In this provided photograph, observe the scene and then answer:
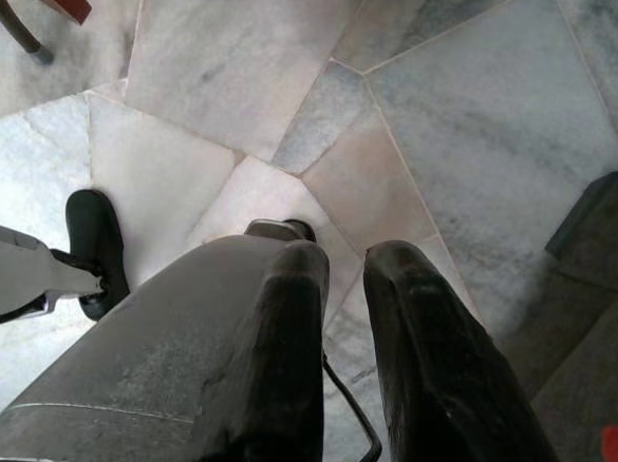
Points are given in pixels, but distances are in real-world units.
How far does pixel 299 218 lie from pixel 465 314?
0.567 meters

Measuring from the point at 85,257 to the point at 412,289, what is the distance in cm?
64.5

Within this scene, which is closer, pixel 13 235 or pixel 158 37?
pixel 13 235

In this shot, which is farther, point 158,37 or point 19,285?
point 158,37

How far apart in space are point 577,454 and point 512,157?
0.413 metres

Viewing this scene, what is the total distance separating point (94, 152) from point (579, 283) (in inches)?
26.41

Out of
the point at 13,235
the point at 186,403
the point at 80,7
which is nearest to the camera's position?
the point at 186,403

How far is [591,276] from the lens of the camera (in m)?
0.464

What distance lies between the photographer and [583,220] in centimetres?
55.6

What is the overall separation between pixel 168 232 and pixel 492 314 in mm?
506

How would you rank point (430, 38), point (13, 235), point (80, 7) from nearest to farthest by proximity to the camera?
point (80, 7) → point (13, 235) → point (430, 38)

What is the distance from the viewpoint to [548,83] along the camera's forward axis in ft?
1.973

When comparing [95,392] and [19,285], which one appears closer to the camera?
[95,392]

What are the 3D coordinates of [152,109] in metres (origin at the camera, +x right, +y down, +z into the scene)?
(-0.227, -0.177, 0.620)

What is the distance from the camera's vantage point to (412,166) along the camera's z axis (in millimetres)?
618

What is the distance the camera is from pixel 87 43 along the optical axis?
613 mm

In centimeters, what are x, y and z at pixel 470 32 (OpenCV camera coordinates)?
(23.0, -28.3, 59.6)

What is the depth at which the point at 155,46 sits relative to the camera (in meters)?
0.611

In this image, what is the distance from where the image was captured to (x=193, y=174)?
0.629 metres

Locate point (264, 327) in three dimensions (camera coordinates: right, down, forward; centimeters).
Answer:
(-0.7, 1.4, 6.3)

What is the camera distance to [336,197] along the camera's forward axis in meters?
0.627

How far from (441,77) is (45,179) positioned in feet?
1.968

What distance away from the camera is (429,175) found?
2.029ft
